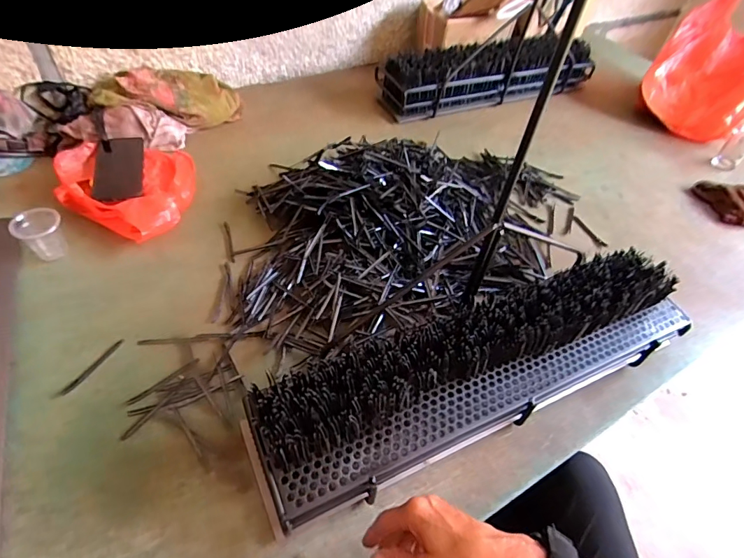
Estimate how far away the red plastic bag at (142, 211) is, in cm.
78.0
